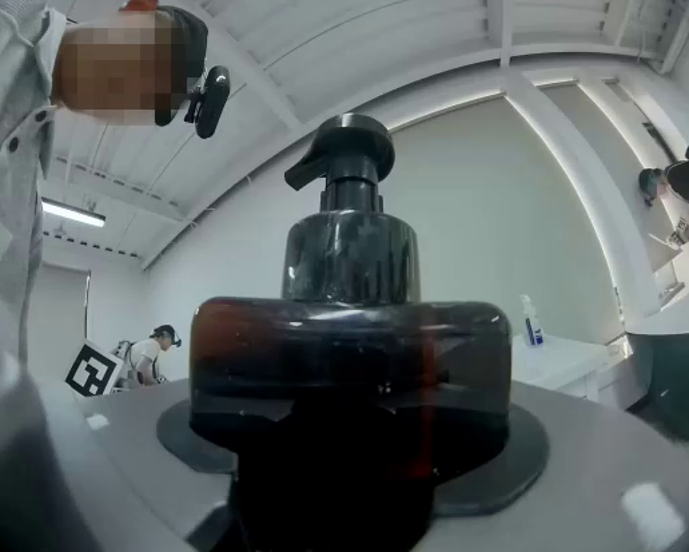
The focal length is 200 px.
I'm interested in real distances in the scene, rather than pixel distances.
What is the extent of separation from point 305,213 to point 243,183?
0.987 meters

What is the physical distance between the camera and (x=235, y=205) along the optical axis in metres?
1.875

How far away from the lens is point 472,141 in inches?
45.75

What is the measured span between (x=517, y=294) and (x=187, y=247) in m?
3.293

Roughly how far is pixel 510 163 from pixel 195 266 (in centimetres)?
312.5

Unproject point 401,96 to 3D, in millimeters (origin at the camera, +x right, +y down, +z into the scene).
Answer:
(479, -1489, 1292)

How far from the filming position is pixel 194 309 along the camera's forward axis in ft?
6.308

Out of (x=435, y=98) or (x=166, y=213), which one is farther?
(x=166, y=213)

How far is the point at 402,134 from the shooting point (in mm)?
1396

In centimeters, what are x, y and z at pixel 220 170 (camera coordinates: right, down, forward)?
(-129.1, -108.3, 174.1)

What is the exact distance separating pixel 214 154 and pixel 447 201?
2.081 meters

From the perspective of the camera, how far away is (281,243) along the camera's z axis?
1.533 m

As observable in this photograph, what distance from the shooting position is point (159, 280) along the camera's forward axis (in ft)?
8.165

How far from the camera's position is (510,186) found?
1.030 metres

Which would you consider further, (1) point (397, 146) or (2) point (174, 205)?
(2) point (174, 205)

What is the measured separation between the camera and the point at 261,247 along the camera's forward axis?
1.616 metres

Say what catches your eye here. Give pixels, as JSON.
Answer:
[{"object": "bottle", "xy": [350, 346]}]

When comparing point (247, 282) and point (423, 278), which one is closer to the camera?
point (423, 278)
